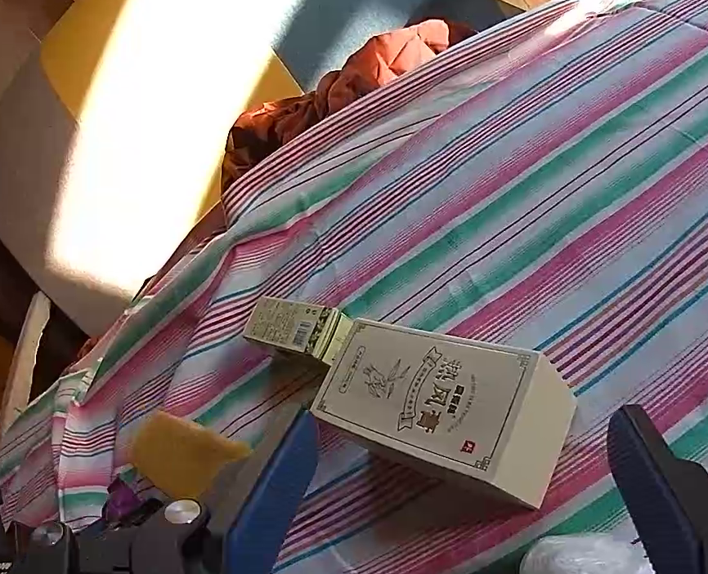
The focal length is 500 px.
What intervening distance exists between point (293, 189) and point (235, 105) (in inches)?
21.39

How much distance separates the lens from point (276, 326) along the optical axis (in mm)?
299

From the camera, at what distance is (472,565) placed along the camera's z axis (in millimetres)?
185

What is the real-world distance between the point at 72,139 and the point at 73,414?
2.071 ft

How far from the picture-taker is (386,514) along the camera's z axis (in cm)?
22.4

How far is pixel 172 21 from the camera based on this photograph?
2.498 feet

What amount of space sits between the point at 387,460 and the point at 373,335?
68 millimetres

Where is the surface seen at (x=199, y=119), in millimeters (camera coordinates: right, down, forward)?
(-293, -297, 854)

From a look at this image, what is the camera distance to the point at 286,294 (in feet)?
1.193

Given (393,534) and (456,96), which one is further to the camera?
(456,96)

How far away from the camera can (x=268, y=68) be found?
81.0 cm

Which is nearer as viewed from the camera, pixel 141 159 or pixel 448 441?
pixel 448 441

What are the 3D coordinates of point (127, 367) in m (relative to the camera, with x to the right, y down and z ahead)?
(-0.215, 0.074, 0.434)

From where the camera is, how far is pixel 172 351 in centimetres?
41.3

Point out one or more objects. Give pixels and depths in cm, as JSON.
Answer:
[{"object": "sponge", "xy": [186, 452], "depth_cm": 26.2}, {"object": "cream box", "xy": [448, 415], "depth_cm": 17.8}, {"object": "green box", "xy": [297, 329], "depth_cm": 28.7}]

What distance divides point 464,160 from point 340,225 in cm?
10.1

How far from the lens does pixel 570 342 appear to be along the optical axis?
216 mm

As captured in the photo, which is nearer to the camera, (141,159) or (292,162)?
(292,162)
